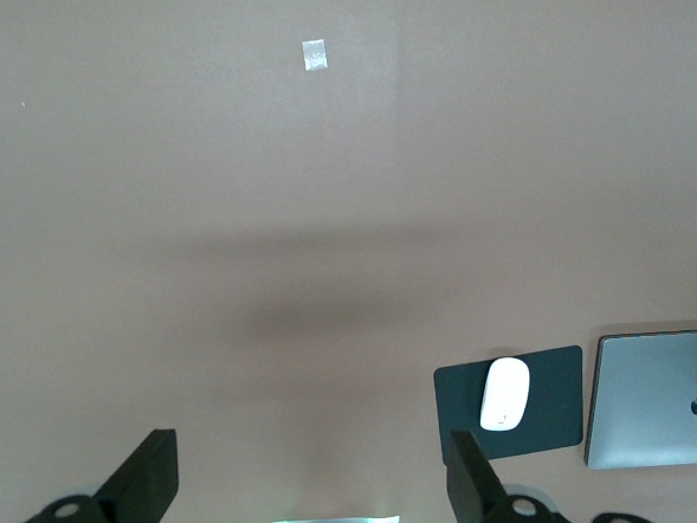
Please report the distance between the lens and the spot at pixel [219, 126]. Measure in cm.
52.5 centimetres
Range to the spot at pixel [198, 144]? Measure in cm.
52.9 centimetres
How far does the camera sit from the spot at pixel [420, 516]? Measure in cm.
69.2 centimetres
